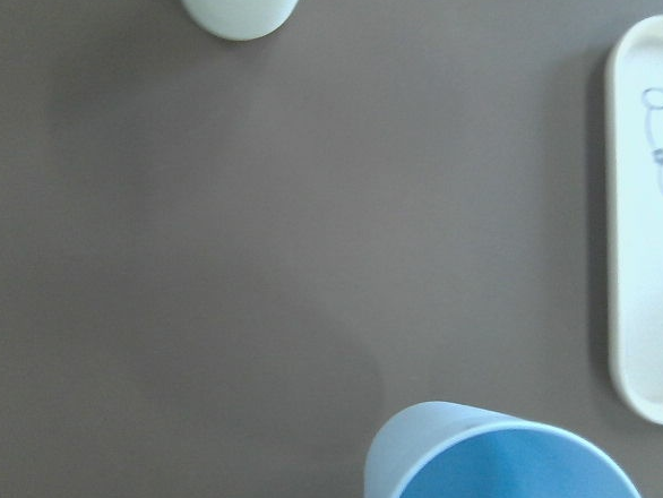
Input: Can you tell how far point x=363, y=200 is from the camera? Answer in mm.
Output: The camera is 267 mm from point x=363, y=200.
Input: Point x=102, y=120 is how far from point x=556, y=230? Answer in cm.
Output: Somewhere around 23.7 cm.
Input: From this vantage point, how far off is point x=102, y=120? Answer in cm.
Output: 24.8 cm or so.
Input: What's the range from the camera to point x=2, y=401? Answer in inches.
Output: 9.1 in, roughly.
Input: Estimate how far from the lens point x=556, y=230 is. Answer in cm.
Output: It's about 28.5 cm away.
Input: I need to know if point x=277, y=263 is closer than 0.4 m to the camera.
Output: Yep.
